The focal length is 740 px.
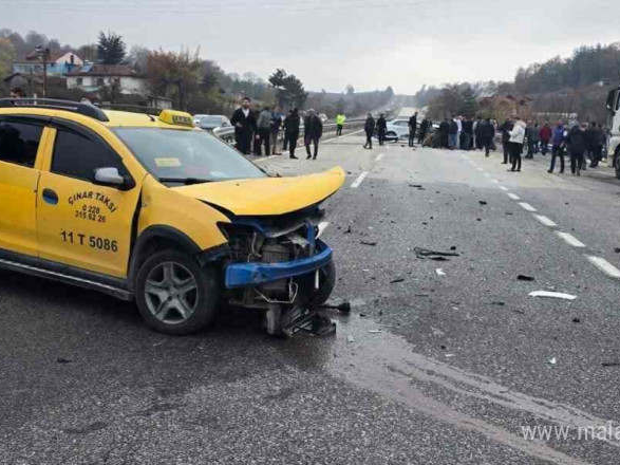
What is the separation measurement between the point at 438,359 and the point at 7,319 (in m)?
3.26

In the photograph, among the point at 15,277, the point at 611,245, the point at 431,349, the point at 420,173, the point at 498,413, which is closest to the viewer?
the point at 498,413

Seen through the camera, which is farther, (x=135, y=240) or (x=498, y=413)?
(x=135, y=240)

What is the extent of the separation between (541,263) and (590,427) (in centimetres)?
461

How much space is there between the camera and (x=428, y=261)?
830cm

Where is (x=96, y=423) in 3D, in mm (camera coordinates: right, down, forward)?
(-1103, 987, 3859)

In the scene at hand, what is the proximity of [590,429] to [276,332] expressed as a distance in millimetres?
2261

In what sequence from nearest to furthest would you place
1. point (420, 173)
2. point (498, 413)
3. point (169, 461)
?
point (169, 461), point (498, 413), point (420, 173)

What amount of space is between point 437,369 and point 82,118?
137 inches

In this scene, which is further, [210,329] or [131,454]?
[210,329]

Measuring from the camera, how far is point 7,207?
6237 mm

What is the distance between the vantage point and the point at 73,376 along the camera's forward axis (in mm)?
4525

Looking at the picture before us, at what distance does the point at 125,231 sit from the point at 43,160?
117 centimetres

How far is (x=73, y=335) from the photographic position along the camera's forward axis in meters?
5.33

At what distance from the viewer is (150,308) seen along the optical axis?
17.6 ft

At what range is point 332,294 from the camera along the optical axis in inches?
262

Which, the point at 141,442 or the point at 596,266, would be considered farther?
the point at 596,266

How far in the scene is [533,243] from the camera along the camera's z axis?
9.67 metres

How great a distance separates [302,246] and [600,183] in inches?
731

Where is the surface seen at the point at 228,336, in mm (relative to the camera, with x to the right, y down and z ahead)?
(-584, 750, 5332)

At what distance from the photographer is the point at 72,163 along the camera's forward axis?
5911mm

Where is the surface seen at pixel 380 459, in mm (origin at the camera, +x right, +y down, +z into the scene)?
(337, 1076, 3485)

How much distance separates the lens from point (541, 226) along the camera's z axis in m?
11.3
